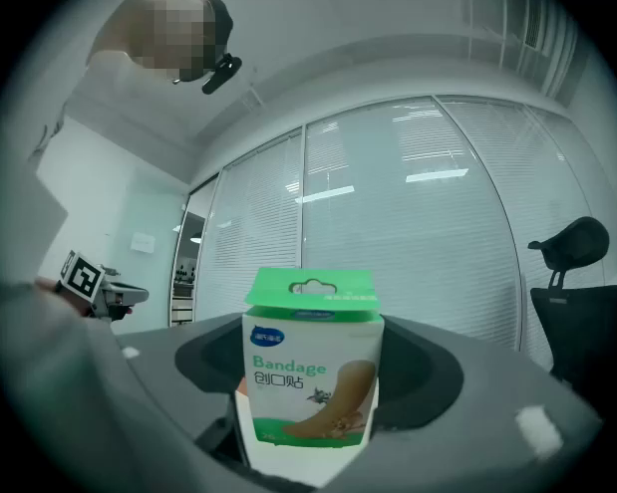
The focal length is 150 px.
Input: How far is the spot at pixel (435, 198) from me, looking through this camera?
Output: 55.2 cm
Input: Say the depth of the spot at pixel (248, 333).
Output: 6.9 cm
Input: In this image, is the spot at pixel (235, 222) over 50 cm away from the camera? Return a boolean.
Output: True
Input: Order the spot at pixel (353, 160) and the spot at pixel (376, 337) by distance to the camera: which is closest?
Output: The spot at pixel (376, 337)
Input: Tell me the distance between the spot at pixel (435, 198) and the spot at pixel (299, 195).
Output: 73.0 cm
